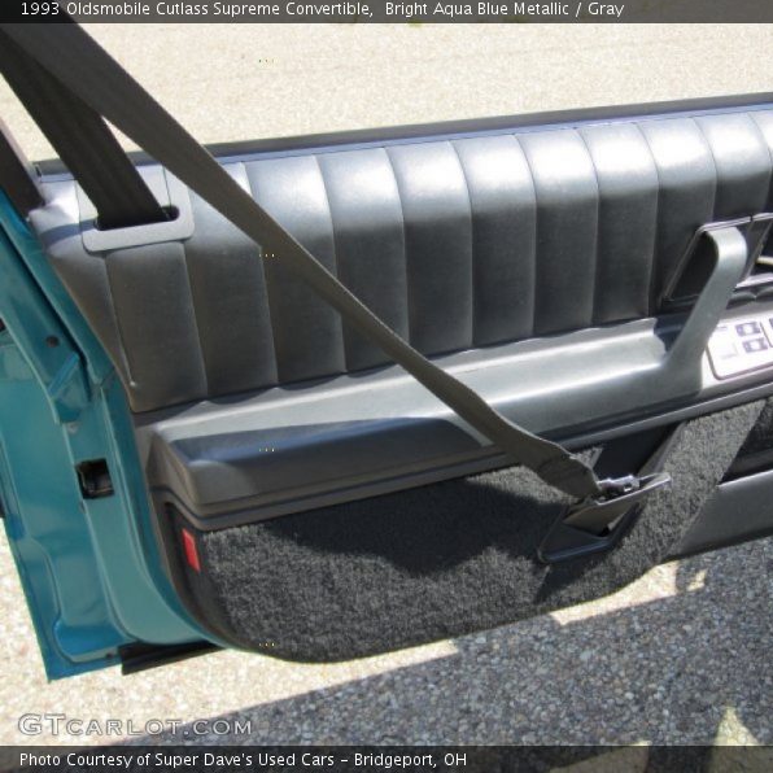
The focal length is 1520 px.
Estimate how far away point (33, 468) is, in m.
1.602
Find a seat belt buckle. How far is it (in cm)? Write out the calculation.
Location: (599, 518)
Endpoints: (540, 559), (668, 474)
Span in the image = √((668 - 540)² + (559 - 474)²) = 154 px
Actual span ≈ 17.4 cm
Depth = focal length × actual span / span in the image = 1520 × 17.4 / 154 = 171.7 cm
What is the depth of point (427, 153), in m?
1.584
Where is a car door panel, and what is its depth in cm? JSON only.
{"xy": [451, 289], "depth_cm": 161.4}
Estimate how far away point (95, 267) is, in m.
1.436
